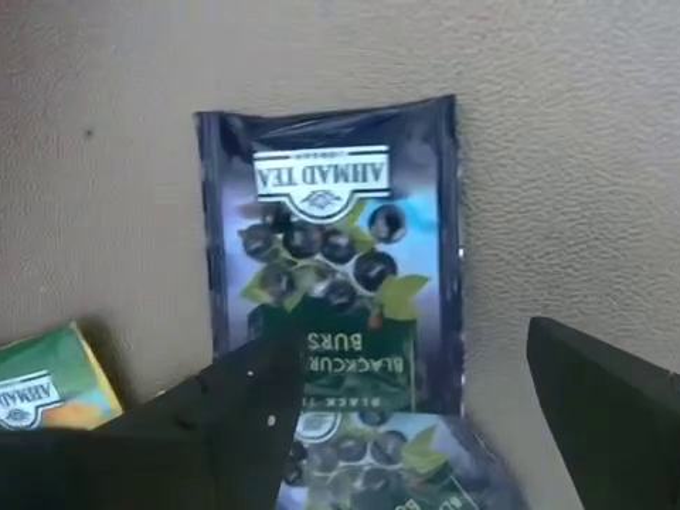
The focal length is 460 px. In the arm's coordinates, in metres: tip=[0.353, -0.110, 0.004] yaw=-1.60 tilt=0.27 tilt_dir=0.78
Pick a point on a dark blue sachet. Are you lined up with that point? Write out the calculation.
Dark blue sachet: pixel (333, 242)
Where the gripper would land: (423, 334)
Error right in the image ≈ -0.022 m
Error up in the image ≈ 0.022 m
Image right, in the arm's axes = (cos(yaw), sin(yaw)) = (cos(-1.60), sin(-1.60)) = (-0.029, -1.000)
Image up, in the arm's axes = (-sin(yaw), cos(yaw)) = (1.000, -0.029)
Move = error right × image right + error up × image up = -0.022 × (-0.029, -1.000) + 0.022 × (1.000, -0.029) = (0.023, 0.021) m
Goal = tip + move = (0.353, -0.110) + (0.023, 0.021) = (0.376, -0.089) m
Distance to move = √(0.023² + 0.021²) = 0.031 m
Lined up (within 0.02 m)? 0.031 ≥ 0.02, so no
